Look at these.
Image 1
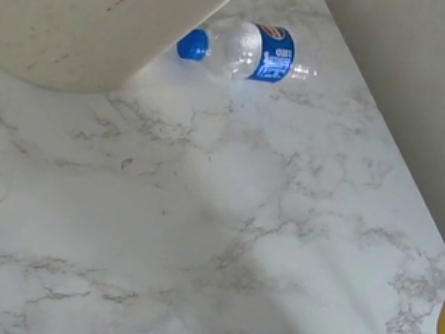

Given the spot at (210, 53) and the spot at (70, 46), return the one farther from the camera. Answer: the spot at (210, 53)
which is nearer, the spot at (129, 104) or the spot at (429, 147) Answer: the spot at (129, 104)
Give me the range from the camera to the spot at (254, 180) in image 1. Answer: 21.7 inches
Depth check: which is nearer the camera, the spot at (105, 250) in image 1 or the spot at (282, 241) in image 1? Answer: the spot at (105, 250) in image 1
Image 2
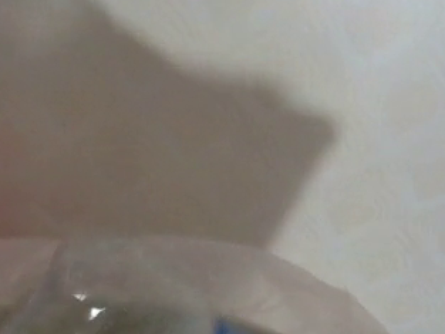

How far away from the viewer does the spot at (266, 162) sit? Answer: 11.7 inches
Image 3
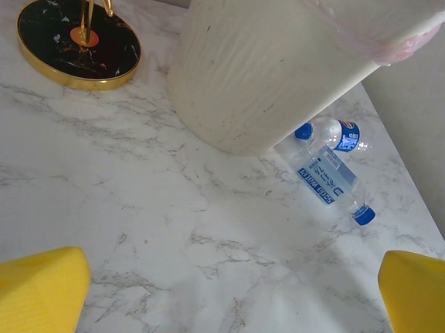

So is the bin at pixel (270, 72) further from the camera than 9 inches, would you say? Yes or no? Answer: yes
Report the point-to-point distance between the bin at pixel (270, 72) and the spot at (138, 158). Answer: 7.8 inches
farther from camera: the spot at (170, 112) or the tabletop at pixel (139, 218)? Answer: the spot at (170, 112)
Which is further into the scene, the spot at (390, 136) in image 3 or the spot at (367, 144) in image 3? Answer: the spot at (390, 136) in image 3
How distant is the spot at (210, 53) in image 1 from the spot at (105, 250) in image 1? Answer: 8.9 inches
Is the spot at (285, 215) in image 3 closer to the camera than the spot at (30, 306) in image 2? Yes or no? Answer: no
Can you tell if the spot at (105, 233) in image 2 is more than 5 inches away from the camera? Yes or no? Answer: yes
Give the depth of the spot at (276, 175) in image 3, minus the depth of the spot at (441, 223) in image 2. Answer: 6.6 inches
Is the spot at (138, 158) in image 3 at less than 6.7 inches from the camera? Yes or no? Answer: no
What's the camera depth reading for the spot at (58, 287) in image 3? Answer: 3.2 inches
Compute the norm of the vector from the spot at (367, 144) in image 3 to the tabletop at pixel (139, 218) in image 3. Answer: 19.8 inches
